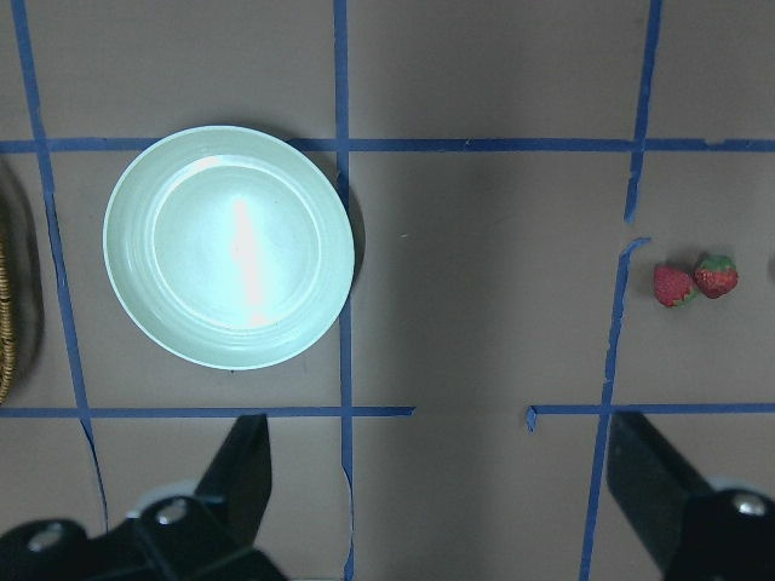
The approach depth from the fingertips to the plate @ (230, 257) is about 31 cm.
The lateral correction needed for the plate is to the left.
